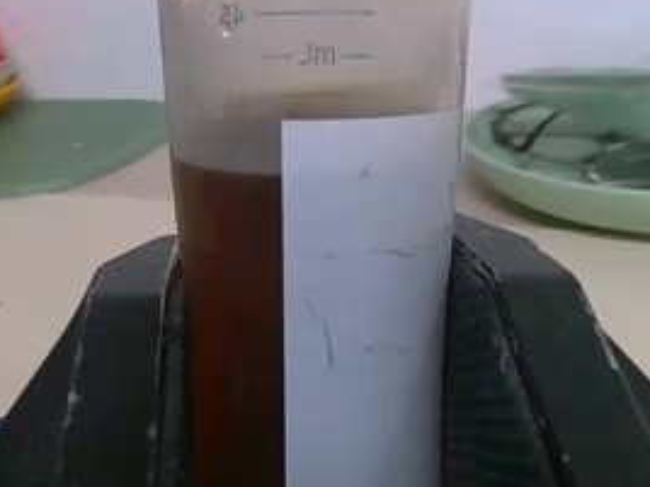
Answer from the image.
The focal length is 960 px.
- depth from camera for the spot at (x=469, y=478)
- Approximately 0.079 m.
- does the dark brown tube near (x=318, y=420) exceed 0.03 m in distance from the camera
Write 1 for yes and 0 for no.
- 1
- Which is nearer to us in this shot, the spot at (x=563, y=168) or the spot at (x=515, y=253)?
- The spot at (x=515, y=253).
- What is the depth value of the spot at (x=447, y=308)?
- Approximately 0.084 m.
